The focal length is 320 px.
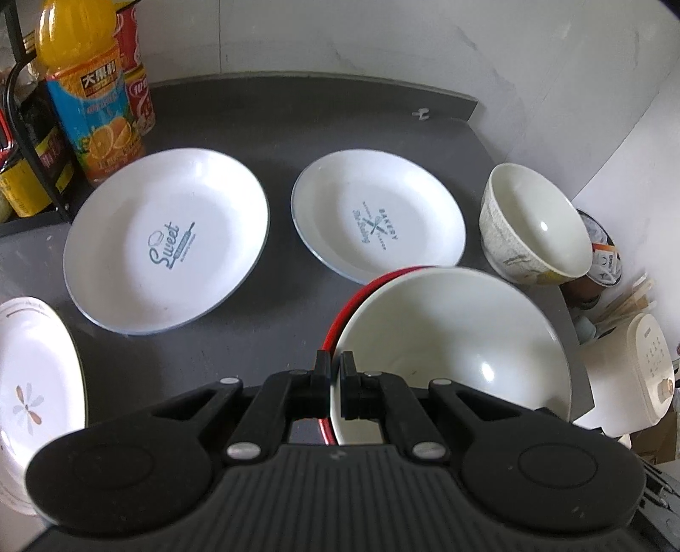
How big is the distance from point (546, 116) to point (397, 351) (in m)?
0.614

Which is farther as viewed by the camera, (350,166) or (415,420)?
(350,166)

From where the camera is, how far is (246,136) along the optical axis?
1.178 ft

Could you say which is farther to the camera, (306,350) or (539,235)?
(539,235)

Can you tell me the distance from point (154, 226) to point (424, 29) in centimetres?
43.5

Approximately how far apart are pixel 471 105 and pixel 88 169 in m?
0.567

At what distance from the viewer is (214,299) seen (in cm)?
23.3

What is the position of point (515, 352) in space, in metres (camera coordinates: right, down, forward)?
(0.124, 0.047, 0.190)

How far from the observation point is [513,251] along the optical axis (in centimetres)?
26.1

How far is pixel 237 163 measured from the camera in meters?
0.281

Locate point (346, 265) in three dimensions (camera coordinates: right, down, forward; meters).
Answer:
(0.008, -0.017, 0.274)

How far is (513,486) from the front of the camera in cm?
4.4

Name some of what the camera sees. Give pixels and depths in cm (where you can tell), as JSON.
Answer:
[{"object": "patterned bowl", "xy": [536, 225], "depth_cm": 33.5}, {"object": "white bowl", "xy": [451, 340], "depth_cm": 21.6}, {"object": "orange juice bottle", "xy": [85, 98]}, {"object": "red bowl", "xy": [344, 314]}, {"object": "dark counter", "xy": [264, 323], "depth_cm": 25.5}, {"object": "flower-print plate", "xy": [38, 382]}]

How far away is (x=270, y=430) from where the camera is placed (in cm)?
6.8

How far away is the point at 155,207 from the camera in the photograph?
0.928 ft

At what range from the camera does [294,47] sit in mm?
338

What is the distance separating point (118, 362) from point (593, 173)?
42.88 inches

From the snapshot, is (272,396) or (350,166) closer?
(272,396)
